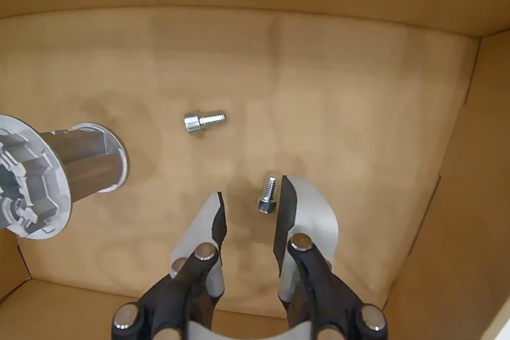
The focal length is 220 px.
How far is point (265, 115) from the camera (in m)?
0.13
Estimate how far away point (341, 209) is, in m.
0.14
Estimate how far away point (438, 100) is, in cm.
11.9
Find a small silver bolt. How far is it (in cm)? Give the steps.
Location: (195, 122)
Endpoints: (184, 124), (225, 114)
Size in pixels = sqrt((225 - 184)^2 + (124 - 114)^2) = 42 px
Physical size: about 2.5 cm
Distance from the camera = focal length * physical size / size in pixels = 220 * 2.5 / 42 = 13.1 cm
